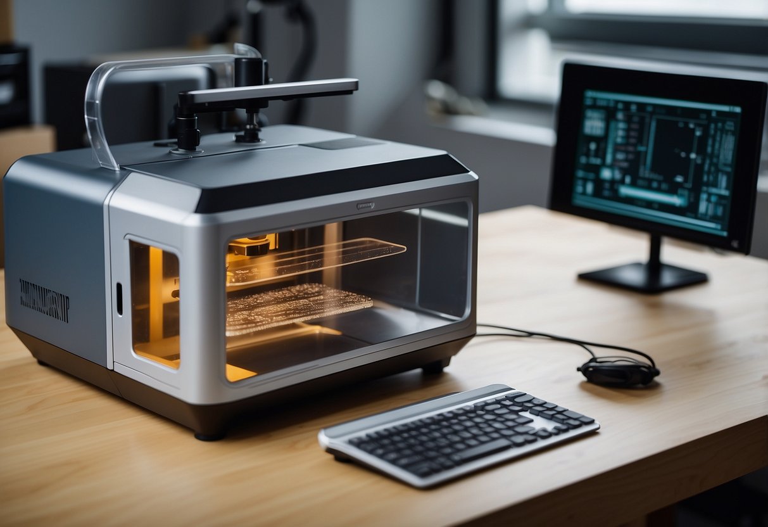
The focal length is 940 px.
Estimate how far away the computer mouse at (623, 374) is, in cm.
119.8
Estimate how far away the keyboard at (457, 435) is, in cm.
101.0
